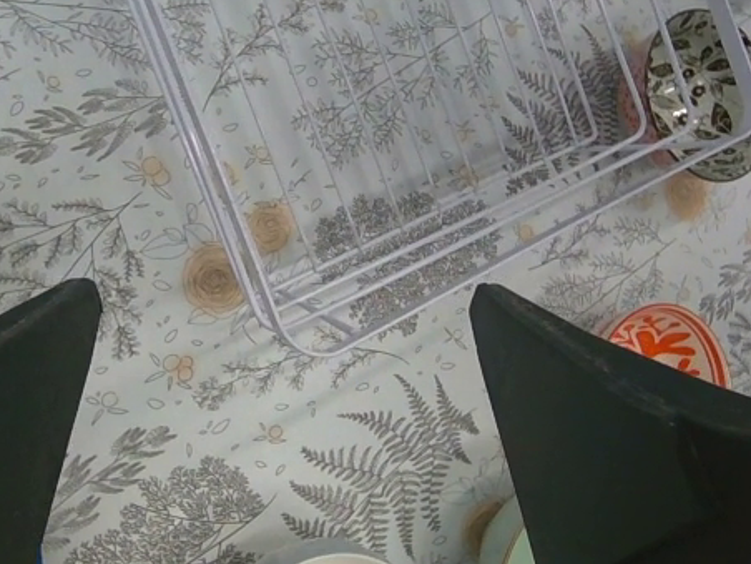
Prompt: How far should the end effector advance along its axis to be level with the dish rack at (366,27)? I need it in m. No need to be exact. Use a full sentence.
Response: The remaining forward travel before the fingers are even with the dish rack at (366,27) is 0.27 m.

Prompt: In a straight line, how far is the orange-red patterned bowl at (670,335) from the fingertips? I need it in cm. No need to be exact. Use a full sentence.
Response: From the end effector fingertips to the orange-red patterned bowl at (670,335) it is 38 cm.

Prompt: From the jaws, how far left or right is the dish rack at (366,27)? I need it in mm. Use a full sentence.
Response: The left/right displacement of the dish rack at (366,27) relative to the tool tip is 48 mm right.

